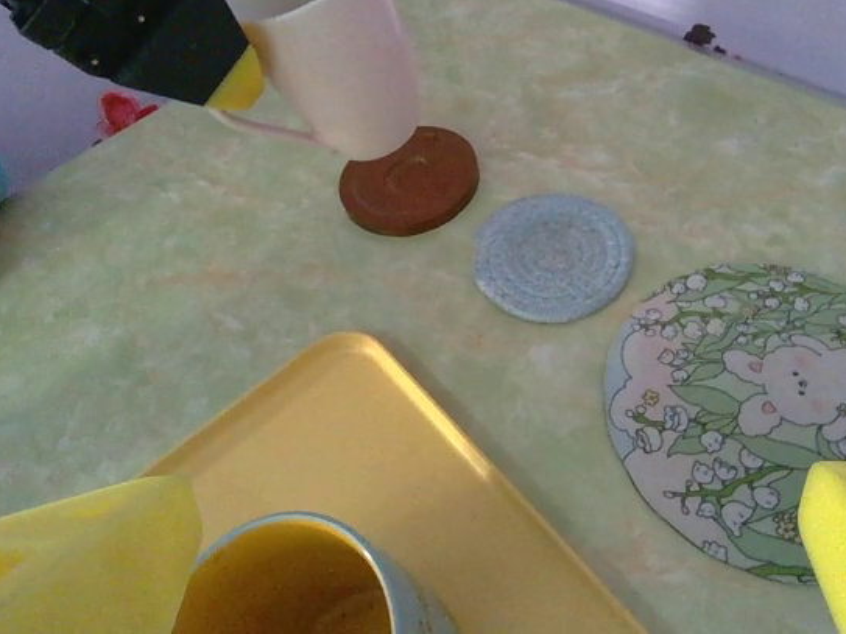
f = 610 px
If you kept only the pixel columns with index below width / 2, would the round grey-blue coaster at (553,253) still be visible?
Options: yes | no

no

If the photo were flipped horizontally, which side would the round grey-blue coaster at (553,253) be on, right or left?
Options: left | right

left

